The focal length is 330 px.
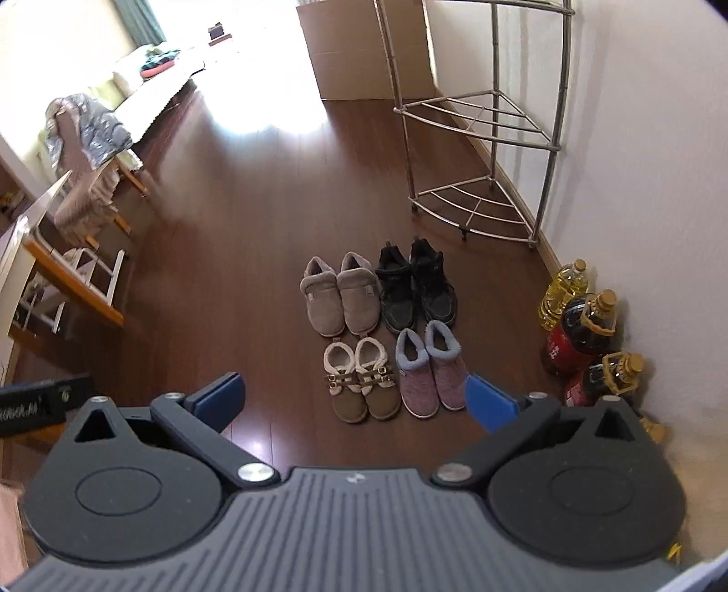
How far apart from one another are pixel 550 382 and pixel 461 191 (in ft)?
2.596

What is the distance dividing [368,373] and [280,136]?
1.574m

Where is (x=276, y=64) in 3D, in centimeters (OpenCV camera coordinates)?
(-74.9, -232.9, 278.2)

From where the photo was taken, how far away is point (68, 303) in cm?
153.9

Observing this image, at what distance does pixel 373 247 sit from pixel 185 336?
80.2cm

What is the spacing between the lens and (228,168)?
1.774 m

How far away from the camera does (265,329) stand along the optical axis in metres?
1.125

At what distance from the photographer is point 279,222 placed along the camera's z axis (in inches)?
55.20

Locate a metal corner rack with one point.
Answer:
(482, 137)

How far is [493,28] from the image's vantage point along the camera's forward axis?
67.8 centimetres

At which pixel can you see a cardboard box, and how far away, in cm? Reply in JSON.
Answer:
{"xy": [364, 50], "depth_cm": 159.7}

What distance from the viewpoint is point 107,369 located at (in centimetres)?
119.9

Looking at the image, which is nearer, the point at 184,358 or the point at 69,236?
the point at 184,358

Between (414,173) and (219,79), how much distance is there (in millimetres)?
3033

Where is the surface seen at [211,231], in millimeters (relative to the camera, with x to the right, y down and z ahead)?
(-660, -289, 1483)

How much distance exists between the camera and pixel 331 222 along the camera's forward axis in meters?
1.334

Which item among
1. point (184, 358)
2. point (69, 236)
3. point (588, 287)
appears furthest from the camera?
point (69, 236)

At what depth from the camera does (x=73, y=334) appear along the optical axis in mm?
1385

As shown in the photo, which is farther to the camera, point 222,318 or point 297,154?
point 297,154
